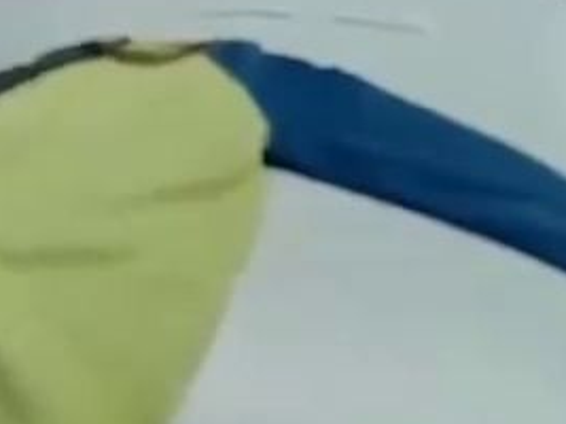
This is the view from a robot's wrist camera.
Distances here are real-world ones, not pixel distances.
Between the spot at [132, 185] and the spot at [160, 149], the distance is 4.0 centimetres.
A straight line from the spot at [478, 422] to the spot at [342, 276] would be 9.8 centimetres long.
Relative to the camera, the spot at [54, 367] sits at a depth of 16.8 centimetres.
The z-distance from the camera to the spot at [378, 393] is 17.4 centimetres.
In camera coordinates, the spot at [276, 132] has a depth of 30.7 centimetres.
